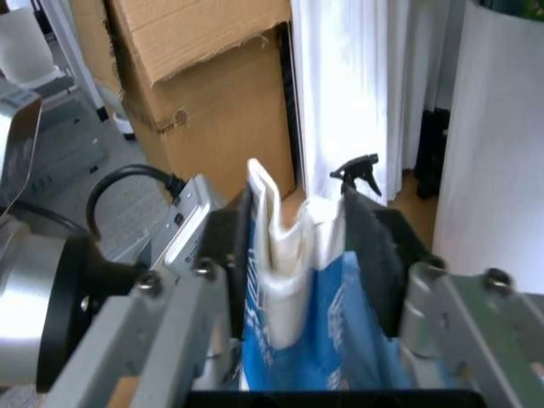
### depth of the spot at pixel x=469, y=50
Maybe 38.0 centimetres.

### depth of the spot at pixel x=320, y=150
Maybe 61.8 centimetres.

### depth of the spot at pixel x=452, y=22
Maybe 73.0 centimetres.

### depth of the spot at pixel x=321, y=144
Maybe 61.1 centimetres.

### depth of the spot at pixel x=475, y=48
Maybe 36.5 centimetres.

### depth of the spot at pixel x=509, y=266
Maybe 39.0 centimetres.

